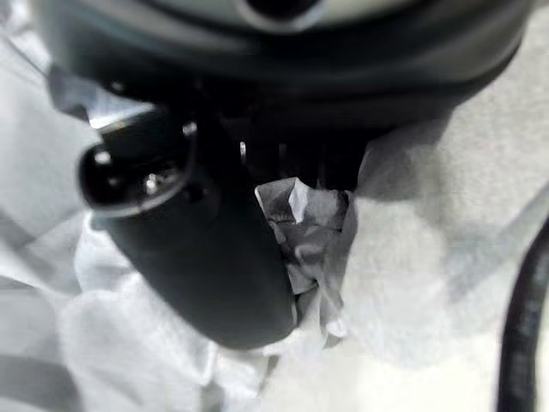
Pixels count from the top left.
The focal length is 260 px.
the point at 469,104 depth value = 3 inches
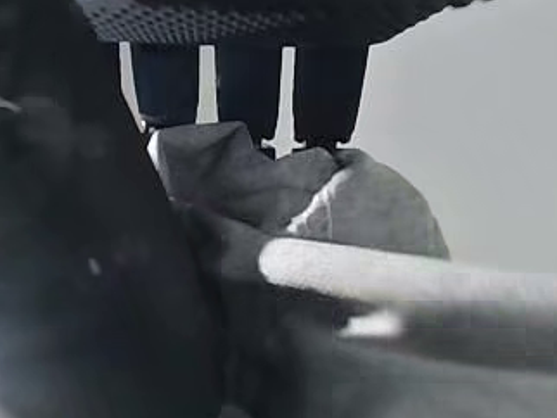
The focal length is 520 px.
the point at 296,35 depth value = 3 inches
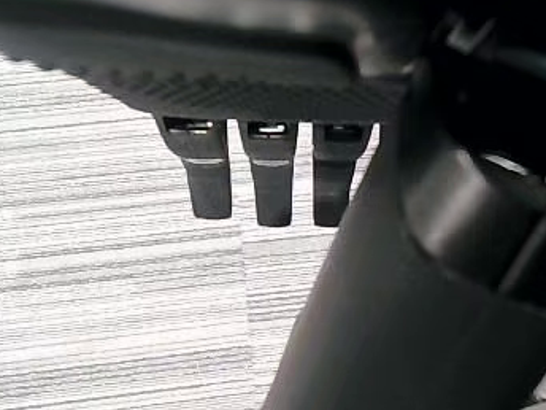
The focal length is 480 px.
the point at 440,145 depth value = 2 inches
